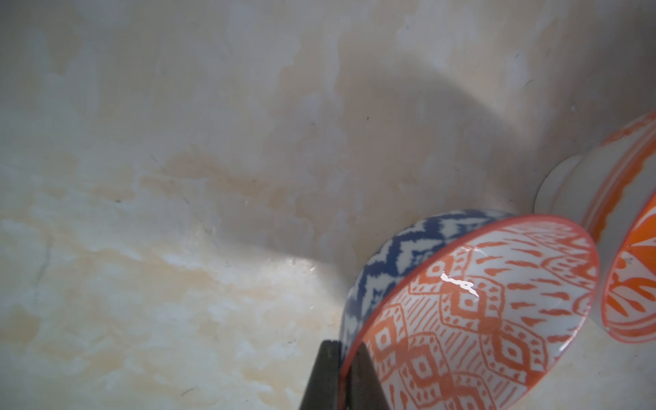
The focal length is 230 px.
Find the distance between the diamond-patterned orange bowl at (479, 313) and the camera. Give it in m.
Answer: It's about 0.128 m away.
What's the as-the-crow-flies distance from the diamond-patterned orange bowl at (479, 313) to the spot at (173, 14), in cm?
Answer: Just about 18.6 cm.
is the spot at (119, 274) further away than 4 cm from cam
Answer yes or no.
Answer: yes
